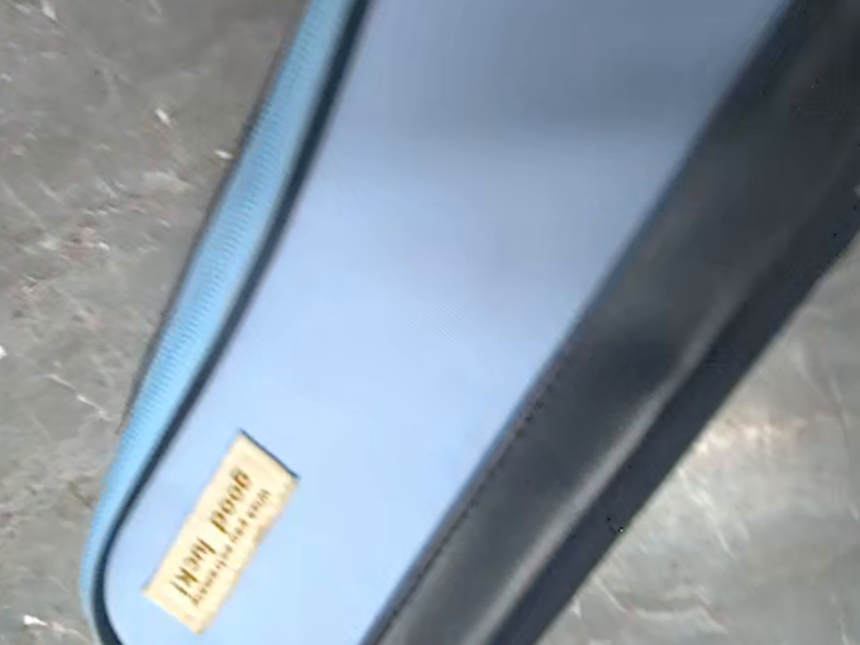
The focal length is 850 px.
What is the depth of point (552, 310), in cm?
17.8
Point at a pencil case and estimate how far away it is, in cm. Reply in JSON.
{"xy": [482, 267], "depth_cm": 18.3}
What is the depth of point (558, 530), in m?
0.187
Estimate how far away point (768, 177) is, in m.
0.156
